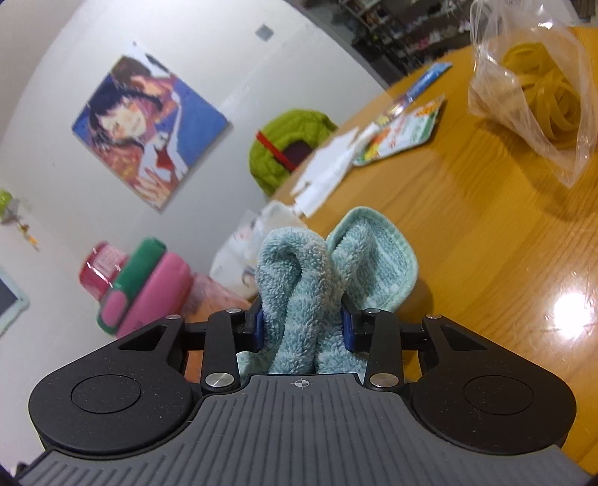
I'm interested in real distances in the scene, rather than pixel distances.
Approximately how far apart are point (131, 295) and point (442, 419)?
0.150 m

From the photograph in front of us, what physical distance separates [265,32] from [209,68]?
0.402 m

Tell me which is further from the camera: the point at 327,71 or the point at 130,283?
the point at 327,71

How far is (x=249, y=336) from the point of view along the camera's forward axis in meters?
0.093

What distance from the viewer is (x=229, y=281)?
391 millimetres

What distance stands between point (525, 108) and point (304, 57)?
1.659 m

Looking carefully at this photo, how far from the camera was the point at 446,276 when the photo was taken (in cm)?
17.1

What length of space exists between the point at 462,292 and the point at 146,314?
0.613ft

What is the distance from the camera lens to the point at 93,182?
136.6cm

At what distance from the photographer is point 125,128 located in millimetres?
1323

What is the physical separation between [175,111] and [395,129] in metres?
1.439

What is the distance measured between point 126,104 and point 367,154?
1.601m

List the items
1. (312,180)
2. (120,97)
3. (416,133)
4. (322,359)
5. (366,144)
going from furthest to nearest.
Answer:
(120,97) → (312,180) → (366,144) → (416,133) → (322,359)

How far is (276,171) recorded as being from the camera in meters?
1.418

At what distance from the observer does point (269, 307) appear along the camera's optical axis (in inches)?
4.35

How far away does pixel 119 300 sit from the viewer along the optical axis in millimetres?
123

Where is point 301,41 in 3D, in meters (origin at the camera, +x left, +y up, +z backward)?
(0.022, 1.180, -1.392)

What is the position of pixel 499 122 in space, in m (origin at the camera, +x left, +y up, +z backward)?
(-0.183, 0.107, -0.199)

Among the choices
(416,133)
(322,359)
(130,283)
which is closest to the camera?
(322,359)

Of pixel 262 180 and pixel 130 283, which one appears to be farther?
pixel 262 180

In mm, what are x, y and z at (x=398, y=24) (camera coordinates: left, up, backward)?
(-1072, 2437, -2394)

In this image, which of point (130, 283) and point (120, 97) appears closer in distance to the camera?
point (130, 283)

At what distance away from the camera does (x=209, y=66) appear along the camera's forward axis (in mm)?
1333
